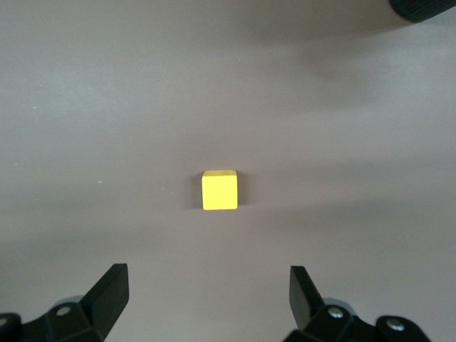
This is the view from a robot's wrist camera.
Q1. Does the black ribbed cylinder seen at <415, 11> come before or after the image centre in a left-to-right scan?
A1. After

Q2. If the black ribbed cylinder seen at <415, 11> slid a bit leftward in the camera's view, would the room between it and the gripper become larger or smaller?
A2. Smaller

